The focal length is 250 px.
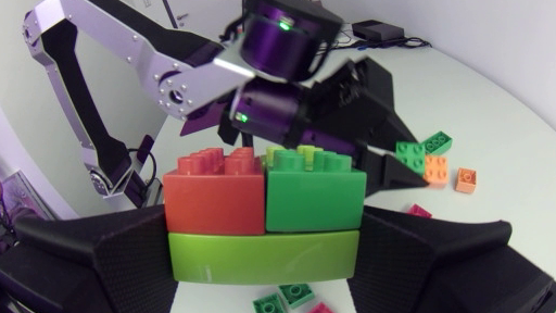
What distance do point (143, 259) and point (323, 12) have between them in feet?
0.556

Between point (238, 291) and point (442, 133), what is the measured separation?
0.415 meters

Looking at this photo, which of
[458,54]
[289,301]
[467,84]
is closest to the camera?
[289,301]

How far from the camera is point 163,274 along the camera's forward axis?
7.5 centimetres

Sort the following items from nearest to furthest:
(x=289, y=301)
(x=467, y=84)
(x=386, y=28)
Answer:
(x=289, y=301), (x=467, y=84), (x=386, y=28)

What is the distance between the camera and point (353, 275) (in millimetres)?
88

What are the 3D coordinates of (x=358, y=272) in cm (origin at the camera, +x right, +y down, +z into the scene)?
(3.1, 4.4, 8.4)

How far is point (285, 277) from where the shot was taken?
8.4 centimetres

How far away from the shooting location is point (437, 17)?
61.4cm

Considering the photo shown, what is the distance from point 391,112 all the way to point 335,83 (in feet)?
0.153

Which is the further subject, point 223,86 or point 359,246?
point 223,86

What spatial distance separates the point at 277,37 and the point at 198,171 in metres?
0.106

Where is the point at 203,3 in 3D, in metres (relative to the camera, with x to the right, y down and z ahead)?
(-0.780, -1.610, 2.170)

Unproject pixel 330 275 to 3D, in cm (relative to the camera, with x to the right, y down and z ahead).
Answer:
(2.1, 4.6, 8.6)

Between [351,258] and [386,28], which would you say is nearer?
[351,258]

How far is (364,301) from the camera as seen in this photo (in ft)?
0.253

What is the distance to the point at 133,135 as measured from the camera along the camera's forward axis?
1.823 metres

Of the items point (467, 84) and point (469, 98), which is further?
point (467, 84)

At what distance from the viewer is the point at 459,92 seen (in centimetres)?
47.1

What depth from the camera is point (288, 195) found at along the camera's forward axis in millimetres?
81

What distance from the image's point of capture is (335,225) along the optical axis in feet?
0.274

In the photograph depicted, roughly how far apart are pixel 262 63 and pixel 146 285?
145 mm
